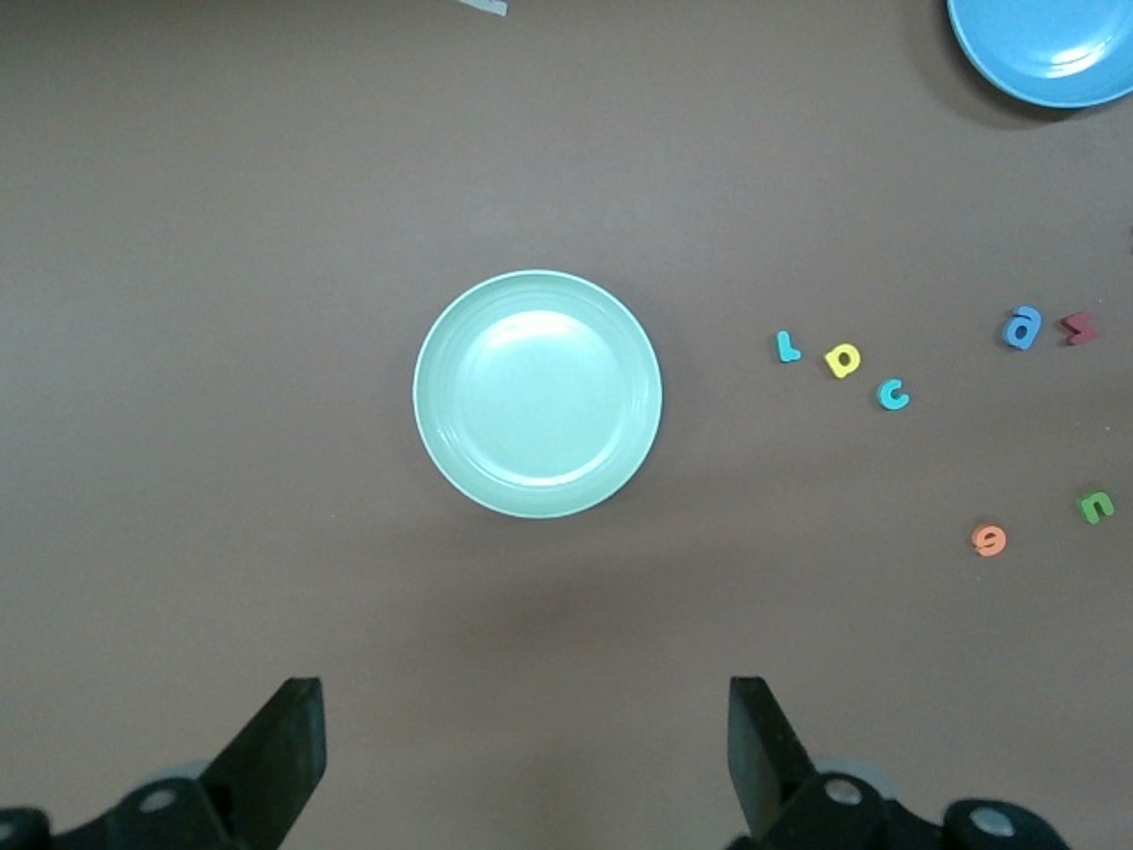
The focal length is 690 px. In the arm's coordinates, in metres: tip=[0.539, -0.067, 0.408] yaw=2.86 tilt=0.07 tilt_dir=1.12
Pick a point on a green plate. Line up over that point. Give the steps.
Green plate: at (537, 381)
Where the gripper would land: (565, 433)
Offset right in the picture ≈ -0.023 m
Offset up in the picture ≈ 0.042 m
Picture right, in the arm's axes = (cos(yaw), sin(yaw)) = (cos(2.86), sin(2.86)) = (-0.961, 0.278)
Picture up, in the arm's axes = (-sin(yaw), cos(yaw)) = (-0.278, -0.961)
Move = offset right * picture right + offset up * picture up = -0.023 * (-0.961, 0.278) + 0.042 * (-0.278, -0.961) = (0.010, -0.047) m
Target = tip + move = (0.539, -0.067) + (0.010, -0.047) = (0.549, -0.114) m
Length of the move = sqrt(0.010^2 + (-0.047)^2) = 0.048 m
Lined up before the move (within 0.02 m)? 0.048 >= 0.02, so no
